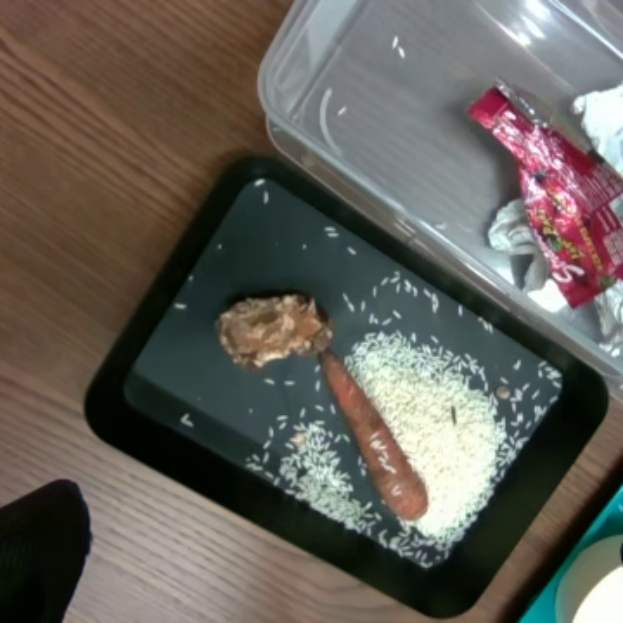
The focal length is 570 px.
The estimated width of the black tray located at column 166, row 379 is 27 centimetres.
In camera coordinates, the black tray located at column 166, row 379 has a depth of 35 centimetres.
